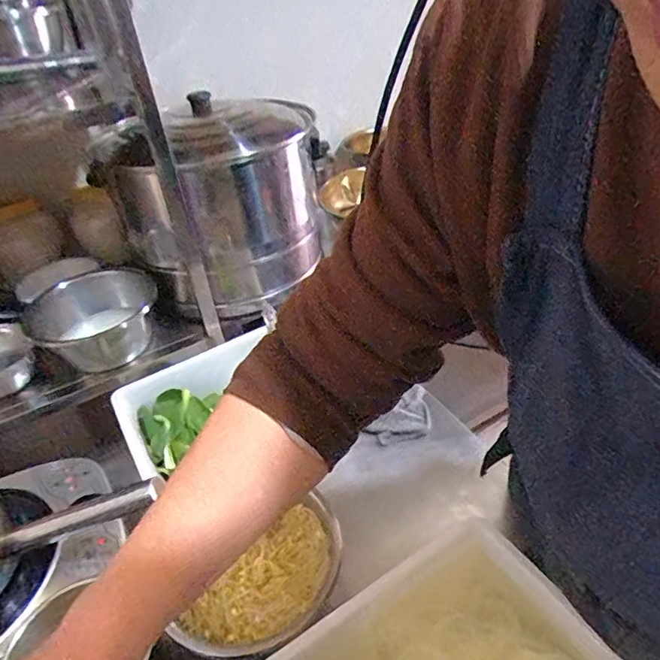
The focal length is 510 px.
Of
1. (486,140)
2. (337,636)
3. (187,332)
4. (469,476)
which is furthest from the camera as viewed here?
(187,332)

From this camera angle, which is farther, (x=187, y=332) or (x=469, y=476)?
(x=187, y=332)

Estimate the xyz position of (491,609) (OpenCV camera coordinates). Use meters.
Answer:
(0.169, 0.291, 0.536)

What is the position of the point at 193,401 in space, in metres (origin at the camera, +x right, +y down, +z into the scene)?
(-0.222, 0.117, 0.835)

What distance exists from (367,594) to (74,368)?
1.904 feet

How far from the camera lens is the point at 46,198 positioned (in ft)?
3.259

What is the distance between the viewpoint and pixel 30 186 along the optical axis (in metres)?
0.926

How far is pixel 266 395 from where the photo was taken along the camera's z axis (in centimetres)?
36.3

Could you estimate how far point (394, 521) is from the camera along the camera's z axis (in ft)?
2.436

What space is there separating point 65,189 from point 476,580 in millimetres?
969

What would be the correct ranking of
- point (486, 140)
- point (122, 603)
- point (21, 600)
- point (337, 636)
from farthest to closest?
1. point (21, 600)
2. point (337, 636)
3. point (122, 603)
4. point (486, 140)

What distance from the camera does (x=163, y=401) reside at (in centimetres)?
85.7

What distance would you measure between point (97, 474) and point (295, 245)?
505 mm

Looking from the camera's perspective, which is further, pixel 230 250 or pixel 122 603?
pixel 230 250

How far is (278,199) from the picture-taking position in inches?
35.16

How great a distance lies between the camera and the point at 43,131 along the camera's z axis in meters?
0.773

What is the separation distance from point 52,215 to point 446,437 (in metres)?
0.900

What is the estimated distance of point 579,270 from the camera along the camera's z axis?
24.4cm

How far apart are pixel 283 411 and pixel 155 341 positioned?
23.66 inches

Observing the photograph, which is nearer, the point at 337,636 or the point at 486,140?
the point at 486,140

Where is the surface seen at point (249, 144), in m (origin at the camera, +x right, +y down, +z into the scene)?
(-0.131, -0.300, 0.833)

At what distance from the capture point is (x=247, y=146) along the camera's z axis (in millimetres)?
830

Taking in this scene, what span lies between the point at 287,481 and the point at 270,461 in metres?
0.021
